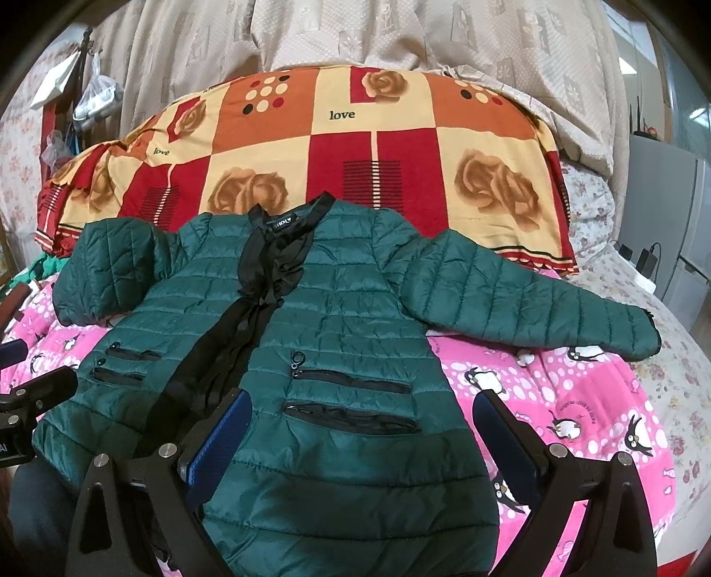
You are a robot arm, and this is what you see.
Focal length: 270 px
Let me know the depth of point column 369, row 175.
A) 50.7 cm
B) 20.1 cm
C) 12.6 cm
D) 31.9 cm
A
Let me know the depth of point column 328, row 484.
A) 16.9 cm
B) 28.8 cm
A
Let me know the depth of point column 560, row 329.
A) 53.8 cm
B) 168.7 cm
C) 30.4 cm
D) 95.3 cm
C
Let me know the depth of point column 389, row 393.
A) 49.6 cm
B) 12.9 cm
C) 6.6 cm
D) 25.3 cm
D
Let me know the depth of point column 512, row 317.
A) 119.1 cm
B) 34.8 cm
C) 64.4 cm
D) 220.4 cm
B
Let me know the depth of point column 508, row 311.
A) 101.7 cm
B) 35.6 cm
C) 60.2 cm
B
